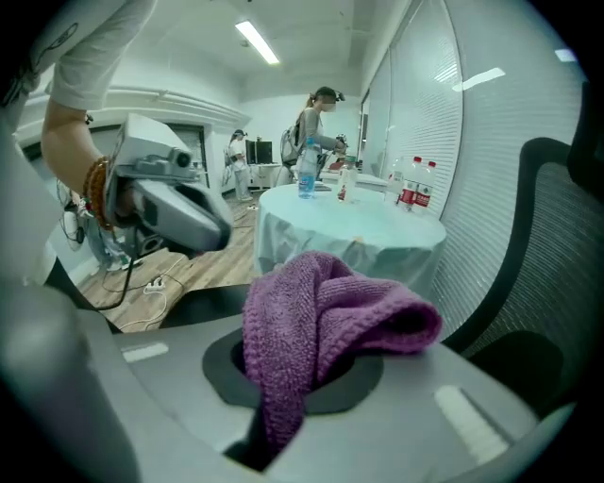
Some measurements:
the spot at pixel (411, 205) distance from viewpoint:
50.9 cm
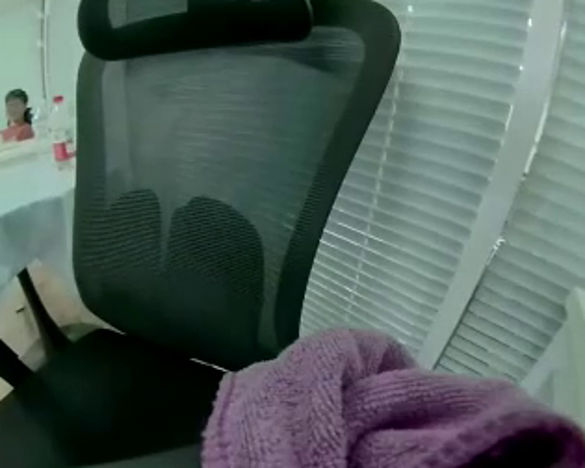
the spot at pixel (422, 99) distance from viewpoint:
34.2 cm
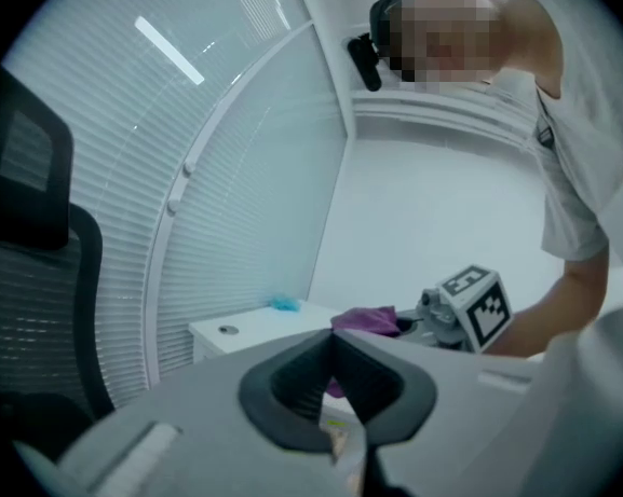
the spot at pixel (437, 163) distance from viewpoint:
132.1 cm
